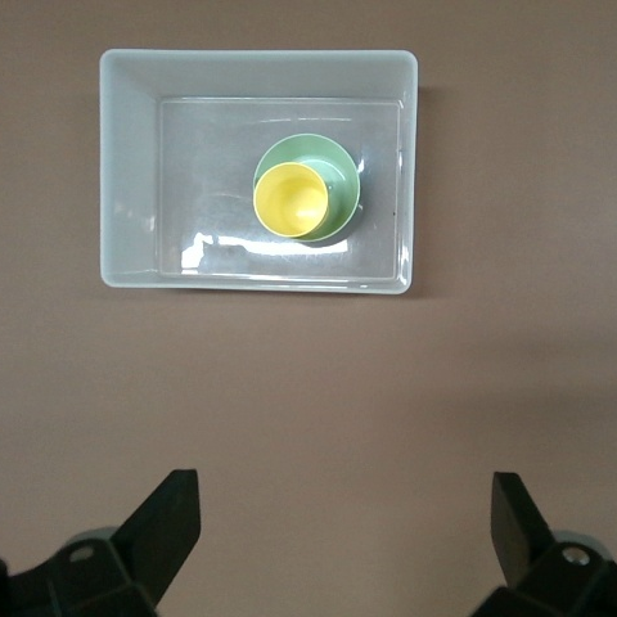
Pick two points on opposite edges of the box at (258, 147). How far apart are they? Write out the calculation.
Physical size ~ 25.9 cm
Edges: (258, 52), (258, 289)
Size in the image = 289 - 52 = 237 px
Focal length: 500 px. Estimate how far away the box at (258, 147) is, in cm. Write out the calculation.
Depth = focal length * physical size / size in the image = 500 * 25.9 / 237 = 54.6 cm
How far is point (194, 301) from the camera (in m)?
0.607
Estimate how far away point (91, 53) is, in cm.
59.4
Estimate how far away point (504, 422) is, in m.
0.605
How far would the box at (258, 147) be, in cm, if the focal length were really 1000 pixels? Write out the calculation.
Depth = focal length * physical size / size in the image = 1000 * 25.9 / 237 = 109.3 cm
